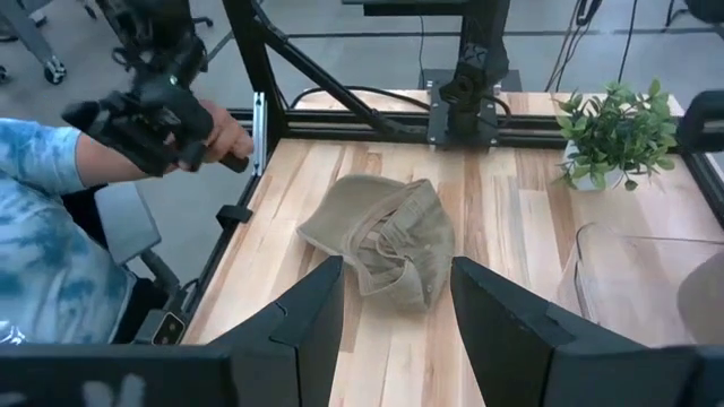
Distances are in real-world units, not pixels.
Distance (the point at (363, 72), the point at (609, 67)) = 61 inches
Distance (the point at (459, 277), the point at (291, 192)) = 23 inches
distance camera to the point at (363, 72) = 98 inches
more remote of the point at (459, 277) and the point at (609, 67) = the point at (609, 67)
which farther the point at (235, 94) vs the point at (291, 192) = the point at (235, 94)
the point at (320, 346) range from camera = 3 inches
